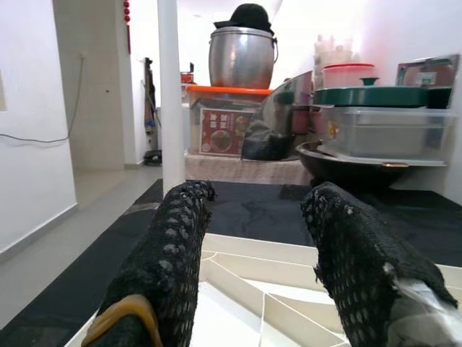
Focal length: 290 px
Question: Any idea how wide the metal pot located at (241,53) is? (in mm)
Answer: That'd be about 263 mm.

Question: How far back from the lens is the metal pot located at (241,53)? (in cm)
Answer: 112.2 cm, roughly.

